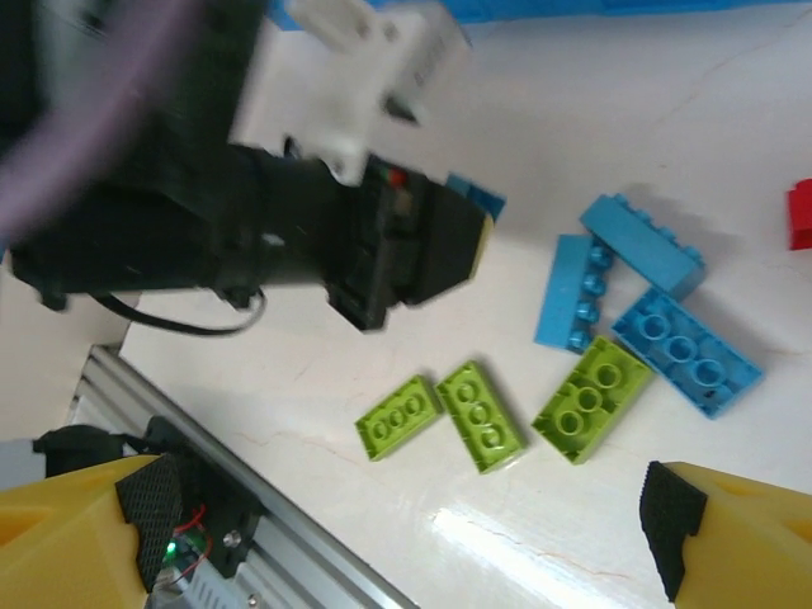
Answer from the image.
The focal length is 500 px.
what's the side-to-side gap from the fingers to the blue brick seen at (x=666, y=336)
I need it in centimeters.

Around 13.1 centimeters right.

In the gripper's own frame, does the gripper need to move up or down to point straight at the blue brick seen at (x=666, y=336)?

Shift down.

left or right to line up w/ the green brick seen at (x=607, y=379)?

Right!

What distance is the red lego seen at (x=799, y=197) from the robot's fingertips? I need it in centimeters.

22.9 centimeters from the fingertips.

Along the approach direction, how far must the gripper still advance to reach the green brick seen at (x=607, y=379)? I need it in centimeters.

About 15.1 centimeters.

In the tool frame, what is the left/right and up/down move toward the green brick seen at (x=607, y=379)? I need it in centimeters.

You'd move 10.6 centimeters right and 8.3 centimeters down.

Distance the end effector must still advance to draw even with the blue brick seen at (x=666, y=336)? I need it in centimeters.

15.0 centimeters.

